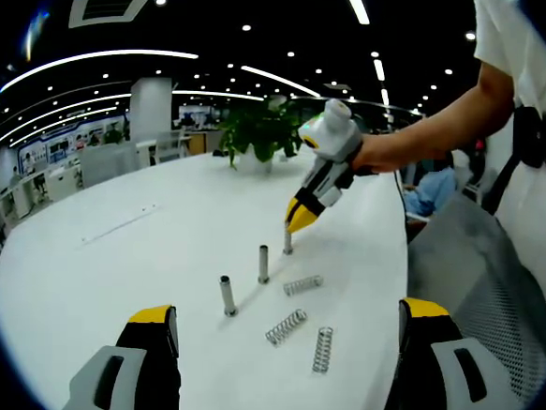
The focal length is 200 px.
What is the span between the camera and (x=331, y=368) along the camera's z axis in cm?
14.6

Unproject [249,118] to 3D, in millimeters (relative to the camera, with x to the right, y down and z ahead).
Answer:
(-89, -319, 684)

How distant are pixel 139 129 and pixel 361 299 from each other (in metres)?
5.686

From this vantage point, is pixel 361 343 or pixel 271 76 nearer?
pixel 361 343

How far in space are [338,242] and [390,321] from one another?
0.191m

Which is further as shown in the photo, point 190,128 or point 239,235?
point 190,128

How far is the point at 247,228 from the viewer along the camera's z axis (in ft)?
1.333

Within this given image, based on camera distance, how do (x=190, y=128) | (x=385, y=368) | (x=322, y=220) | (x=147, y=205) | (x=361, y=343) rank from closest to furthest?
(x=385, y=368) < (x=361, y=343) < (x=322, y=220) < (x=147, y=205) < (x=190, y=128)

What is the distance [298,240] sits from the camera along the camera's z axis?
0.369 meters

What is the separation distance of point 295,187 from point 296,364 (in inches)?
21.88

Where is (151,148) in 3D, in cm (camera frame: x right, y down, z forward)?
(-185.0, -86.7, 252.2)

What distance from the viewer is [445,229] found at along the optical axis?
26.0cm

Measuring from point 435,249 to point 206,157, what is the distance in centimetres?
118.1

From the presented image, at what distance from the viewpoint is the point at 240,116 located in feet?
2.316

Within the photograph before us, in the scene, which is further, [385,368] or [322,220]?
[322,220]

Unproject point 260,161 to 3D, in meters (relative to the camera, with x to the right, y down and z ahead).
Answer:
(-0.045, -0.158, 0.717)

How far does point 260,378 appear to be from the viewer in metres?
0.138

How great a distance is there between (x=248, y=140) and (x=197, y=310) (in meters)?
0.616

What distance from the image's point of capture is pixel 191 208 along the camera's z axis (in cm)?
48.3

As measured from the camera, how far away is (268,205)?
50.9 centimetres

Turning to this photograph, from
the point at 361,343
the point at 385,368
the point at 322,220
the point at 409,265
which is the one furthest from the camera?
the point at 322,220

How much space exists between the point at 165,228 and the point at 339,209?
0.430 m

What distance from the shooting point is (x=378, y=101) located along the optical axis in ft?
15.137
